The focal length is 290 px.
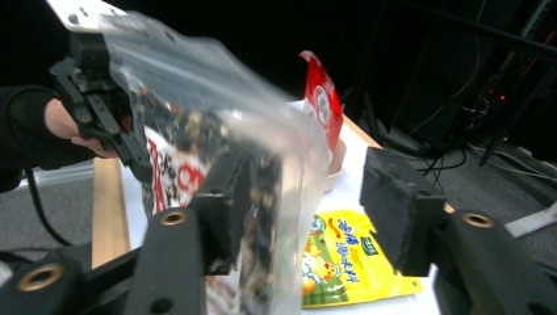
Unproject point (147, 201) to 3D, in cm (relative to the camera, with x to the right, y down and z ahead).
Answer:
(-10.7, 3.7, 23.4)

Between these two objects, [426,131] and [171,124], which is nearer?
[171,124]

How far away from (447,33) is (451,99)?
1.037 feet

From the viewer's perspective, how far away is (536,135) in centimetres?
175.9

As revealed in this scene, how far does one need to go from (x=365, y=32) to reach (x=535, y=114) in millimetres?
1195

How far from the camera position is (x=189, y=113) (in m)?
0.16

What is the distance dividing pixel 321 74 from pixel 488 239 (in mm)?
395

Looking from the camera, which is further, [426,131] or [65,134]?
[426,131]

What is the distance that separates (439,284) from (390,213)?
20mm

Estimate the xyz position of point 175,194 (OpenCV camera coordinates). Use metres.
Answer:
(-0.070, 0.026, 0.195)

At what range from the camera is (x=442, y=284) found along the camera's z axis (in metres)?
0.07

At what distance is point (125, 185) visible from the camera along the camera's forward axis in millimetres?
476

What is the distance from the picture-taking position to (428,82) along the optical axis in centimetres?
148.9

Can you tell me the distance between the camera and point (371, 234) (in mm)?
430

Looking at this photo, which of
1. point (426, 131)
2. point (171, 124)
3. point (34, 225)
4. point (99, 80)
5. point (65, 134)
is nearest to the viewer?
point (171, 124)

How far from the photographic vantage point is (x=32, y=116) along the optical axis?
285mm

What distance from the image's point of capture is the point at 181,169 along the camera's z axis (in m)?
0.18

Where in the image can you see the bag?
(263, 150)
